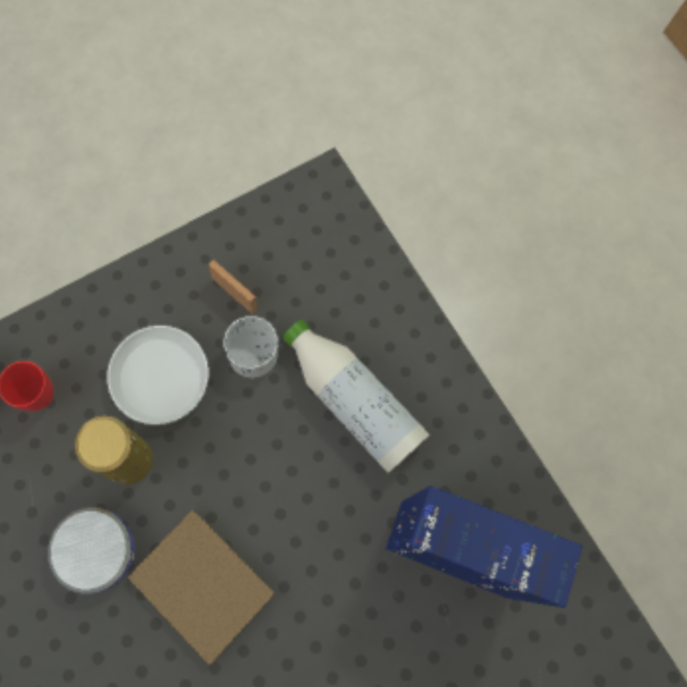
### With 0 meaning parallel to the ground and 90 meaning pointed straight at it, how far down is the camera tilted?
roughly 74 deg

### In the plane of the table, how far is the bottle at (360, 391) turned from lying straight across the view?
roughly 47 deg

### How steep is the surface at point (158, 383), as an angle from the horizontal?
roughly 0 deg

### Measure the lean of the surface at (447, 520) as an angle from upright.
roughly 90 deg

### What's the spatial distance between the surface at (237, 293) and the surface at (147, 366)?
roughly 13 centimeters

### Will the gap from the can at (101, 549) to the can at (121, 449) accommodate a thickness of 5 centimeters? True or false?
false

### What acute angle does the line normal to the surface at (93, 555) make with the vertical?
roughly 0 deg

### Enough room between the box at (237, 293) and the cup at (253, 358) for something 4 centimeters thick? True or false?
false

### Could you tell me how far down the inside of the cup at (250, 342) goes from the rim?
roughly 5 centimeters

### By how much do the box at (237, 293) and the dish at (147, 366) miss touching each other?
roughly 7 centimeters

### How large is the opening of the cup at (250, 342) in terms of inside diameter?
roughly 6 centimeters

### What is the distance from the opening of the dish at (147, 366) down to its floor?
roughly 2 centimeters

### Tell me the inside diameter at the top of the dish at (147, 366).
roughly 11 centimeters

